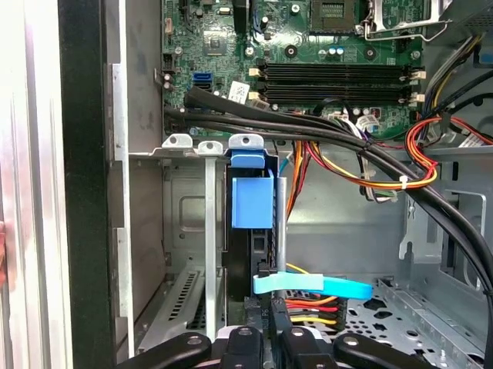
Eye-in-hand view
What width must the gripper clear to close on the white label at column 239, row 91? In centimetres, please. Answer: 1.3
